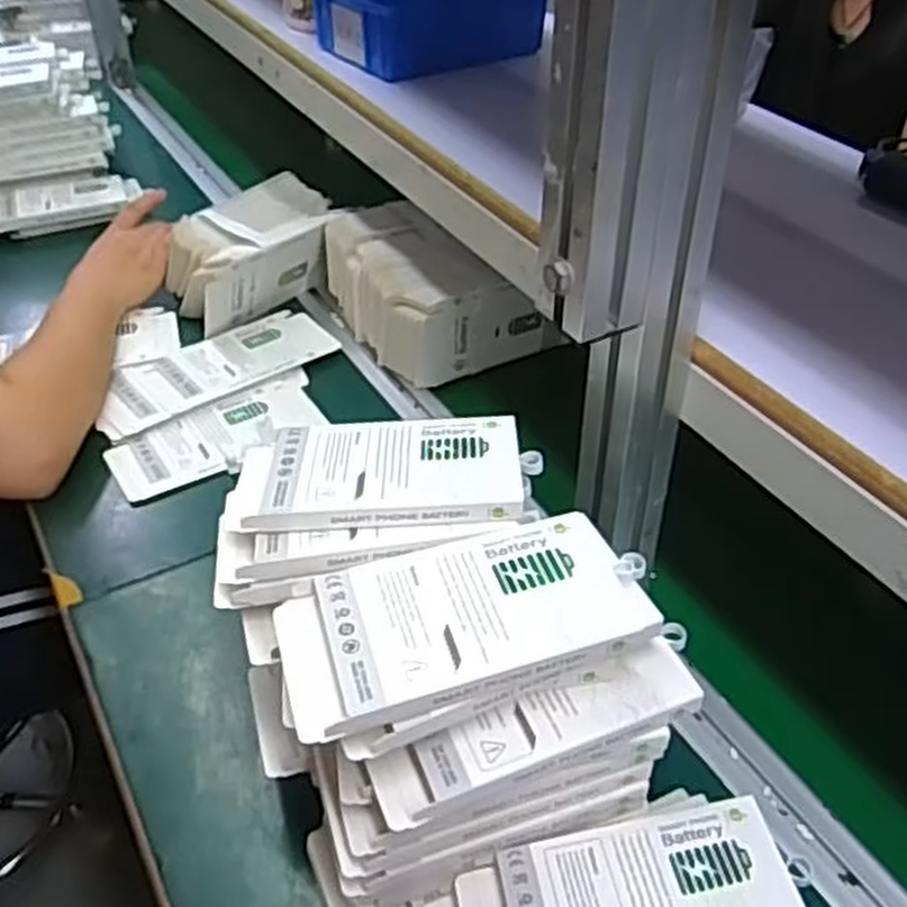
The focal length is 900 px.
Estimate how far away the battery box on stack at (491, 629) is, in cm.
40.9
